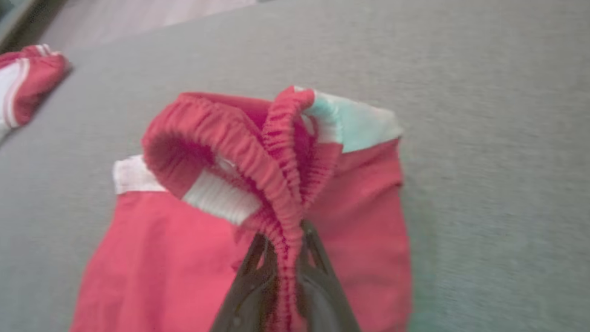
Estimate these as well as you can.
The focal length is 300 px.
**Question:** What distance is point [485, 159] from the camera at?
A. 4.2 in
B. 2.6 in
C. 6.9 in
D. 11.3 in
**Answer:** C

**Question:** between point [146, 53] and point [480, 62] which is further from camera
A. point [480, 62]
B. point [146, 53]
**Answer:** B

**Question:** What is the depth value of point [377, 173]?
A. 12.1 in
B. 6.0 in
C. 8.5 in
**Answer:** B

